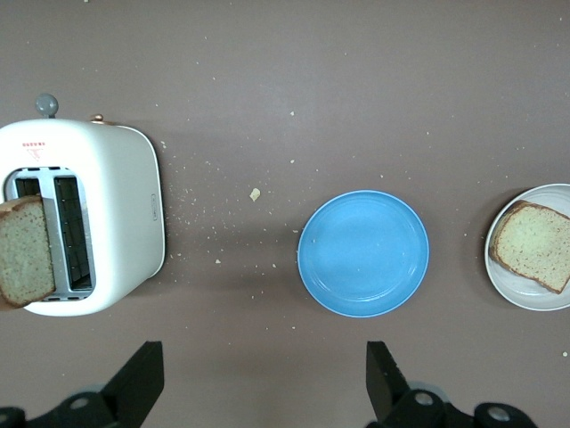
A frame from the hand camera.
To blur out the white toaster for privacy, which half of the image should I blur, right or left? Format: JSON Answer: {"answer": "left"}
Would a gripper starting at the right edge of the image have less or more risk of hitting the white toaster than one at the left edge? Format: JSON Answer: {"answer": "less"}
